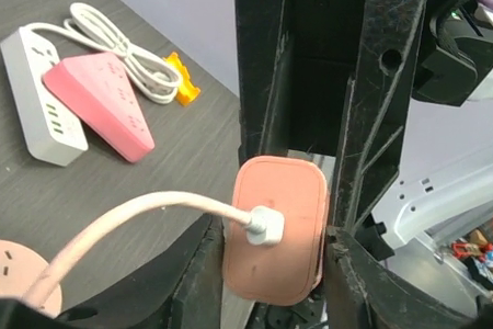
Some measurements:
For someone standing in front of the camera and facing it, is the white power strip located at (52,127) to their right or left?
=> right
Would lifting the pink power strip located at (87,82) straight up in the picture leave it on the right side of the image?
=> no
